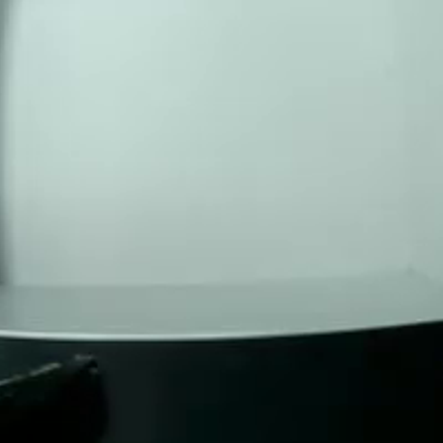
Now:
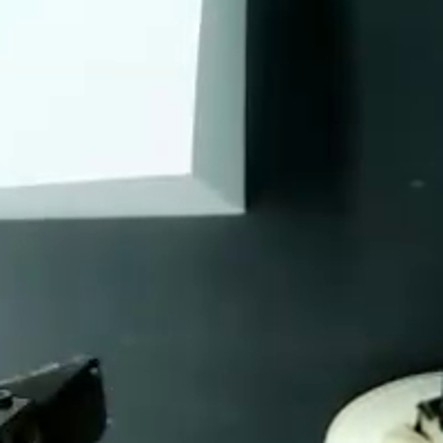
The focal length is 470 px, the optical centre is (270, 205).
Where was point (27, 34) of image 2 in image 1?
[114, 47]
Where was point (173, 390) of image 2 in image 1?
[338, 440]
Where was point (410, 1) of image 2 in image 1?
out of view
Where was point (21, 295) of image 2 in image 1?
[154, 369]
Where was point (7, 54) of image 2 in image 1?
[87, 72]
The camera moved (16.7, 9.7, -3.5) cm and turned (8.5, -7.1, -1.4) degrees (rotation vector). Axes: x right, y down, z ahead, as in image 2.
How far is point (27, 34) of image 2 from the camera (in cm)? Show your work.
Same point in image 1: (114, 47)
Lens distortion: too large to triangulate
Depth by eye: about 40.2 cm
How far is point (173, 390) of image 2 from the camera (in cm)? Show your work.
Same point in image 1: (338, 440)
Lens distortion: too large to triangulate
Depth by eye: about 34.1 cm
